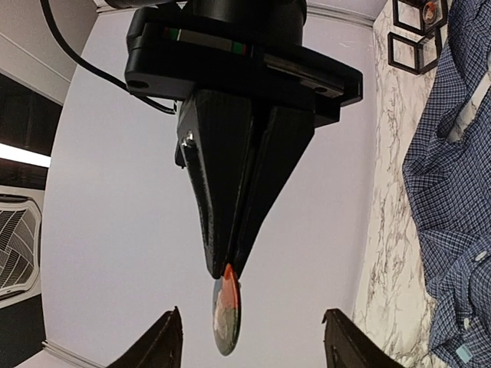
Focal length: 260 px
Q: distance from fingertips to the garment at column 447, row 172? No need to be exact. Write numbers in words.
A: thirty-six centimetres
